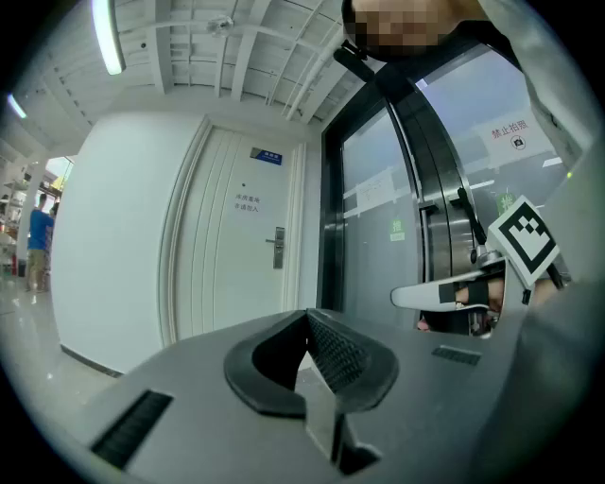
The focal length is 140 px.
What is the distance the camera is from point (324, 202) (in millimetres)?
1315

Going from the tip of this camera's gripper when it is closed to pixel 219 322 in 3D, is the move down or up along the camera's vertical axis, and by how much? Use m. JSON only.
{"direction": "down", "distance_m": 0.550}

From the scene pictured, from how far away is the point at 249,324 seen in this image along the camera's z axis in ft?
0.268

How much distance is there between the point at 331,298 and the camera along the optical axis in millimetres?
1155

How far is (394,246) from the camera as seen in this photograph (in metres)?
0.760

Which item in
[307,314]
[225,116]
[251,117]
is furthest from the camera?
[251,117]

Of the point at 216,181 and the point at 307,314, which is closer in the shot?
the point at 307,314

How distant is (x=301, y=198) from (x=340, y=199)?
1.182ft

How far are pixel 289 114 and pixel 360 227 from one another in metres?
1.445

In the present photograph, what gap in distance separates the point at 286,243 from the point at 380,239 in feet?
2.288

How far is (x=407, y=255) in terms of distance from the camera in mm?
681

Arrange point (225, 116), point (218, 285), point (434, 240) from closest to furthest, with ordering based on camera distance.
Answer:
point (434, 240), point (218, 285), point (225, 116)

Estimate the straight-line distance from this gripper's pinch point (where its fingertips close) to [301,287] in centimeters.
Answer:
107.1

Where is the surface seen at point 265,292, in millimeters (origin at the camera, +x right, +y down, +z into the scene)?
(-302, 400, 1042)

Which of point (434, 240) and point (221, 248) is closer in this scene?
point (434, 240)

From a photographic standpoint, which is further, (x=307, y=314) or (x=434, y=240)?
(x=434, y=240)

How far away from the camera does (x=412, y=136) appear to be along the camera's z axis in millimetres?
654

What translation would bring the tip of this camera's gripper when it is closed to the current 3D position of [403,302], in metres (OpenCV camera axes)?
(0.100, 0.014, 0.022)

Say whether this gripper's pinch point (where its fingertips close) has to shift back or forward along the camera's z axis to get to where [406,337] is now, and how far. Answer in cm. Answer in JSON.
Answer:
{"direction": "back", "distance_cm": 5.3}

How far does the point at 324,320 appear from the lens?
0.284 ft

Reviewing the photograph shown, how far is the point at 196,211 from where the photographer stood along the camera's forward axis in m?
0.901

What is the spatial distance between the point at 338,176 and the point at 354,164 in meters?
0.192

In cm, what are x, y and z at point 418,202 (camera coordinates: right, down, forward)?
(58.5, -19.6, 60.8)

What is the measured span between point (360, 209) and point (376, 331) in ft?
3.551

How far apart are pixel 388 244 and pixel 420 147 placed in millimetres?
629

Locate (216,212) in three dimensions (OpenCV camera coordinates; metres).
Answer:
(-0.660, -0.216, 0.969)

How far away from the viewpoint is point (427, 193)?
59.9cm
